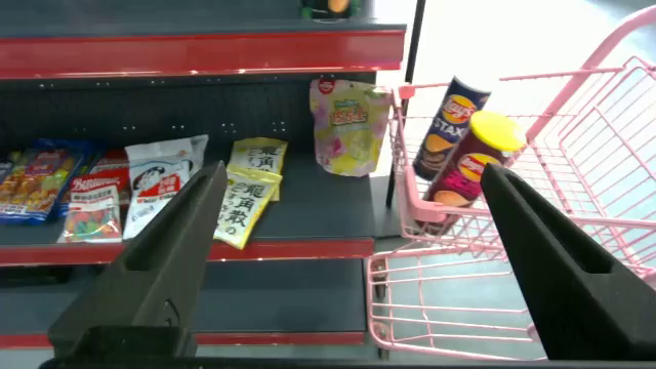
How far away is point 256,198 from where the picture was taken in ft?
2.303

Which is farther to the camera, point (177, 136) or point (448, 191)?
point (177, 136)

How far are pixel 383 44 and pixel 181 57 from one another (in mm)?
216

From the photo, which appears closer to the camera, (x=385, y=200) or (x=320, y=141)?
(x=320, y=141)

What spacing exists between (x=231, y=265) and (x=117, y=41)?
815 mm

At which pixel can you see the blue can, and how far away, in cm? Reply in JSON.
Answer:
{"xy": [451, 118], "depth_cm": 53.2}

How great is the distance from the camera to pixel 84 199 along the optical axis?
2.279 feet

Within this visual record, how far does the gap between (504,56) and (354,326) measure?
7.235ft

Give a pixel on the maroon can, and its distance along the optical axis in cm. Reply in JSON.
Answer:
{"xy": [466, 164], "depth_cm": 44.4}

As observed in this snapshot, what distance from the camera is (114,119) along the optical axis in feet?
2.633

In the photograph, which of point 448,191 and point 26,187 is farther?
point 26,187

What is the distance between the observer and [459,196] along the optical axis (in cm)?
47.9

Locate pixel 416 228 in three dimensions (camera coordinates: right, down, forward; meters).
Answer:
(0.144, 0.070, 0.531)

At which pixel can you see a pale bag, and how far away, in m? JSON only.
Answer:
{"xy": [349, 128], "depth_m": 0.713}

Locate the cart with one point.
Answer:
(607,44)

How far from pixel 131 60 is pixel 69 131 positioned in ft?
2.059

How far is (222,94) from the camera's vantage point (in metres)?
0.757

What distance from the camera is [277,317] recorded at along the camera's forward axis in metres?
0.954

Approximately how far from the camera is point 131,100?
76.7 cm

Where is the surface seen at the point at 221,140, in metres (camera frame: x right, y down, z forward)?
(-0.263, -0.108, 0.850)

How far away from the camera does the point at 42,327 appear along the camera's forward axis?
3.131ft
